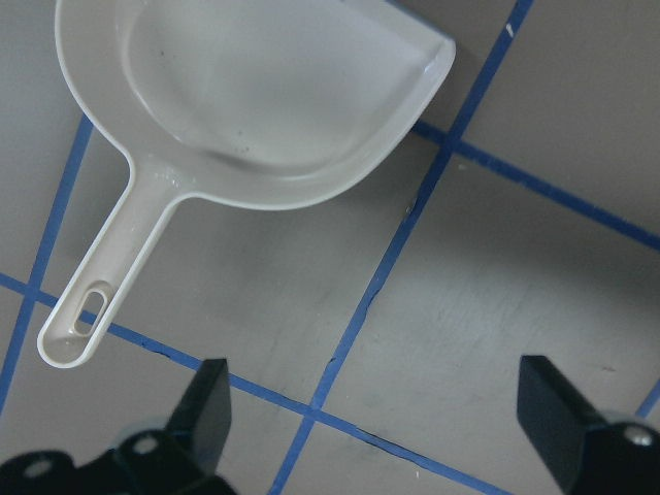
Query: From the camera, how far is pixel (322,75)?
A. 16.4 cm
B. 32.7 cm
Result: B. 32.7 cm
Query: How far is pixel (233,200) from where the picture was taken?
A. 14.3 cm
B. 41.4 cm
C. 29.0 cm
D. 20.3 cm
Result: C. 29.0 cm
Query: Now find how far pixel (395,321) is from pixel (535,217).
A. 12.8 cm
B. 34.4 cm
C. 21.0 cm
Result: A. 12.8 cm
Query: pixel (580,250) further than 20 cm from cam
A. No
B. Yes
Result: B. Yes
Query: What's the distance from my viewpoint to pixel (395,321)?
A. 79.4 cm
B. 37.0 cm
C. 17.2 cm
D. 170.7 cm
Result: B. 37.0 cm
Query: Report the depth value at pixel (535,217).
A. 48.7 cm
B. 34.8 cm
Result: B. 34.8 cm
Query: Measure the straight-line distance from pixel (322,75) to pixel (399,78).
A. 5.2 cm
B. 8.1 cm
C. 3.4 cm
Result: A. 5.2 cm
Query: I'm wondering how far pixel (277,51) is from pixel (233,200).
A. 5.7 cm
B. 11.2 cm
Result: B. 11.2 cm
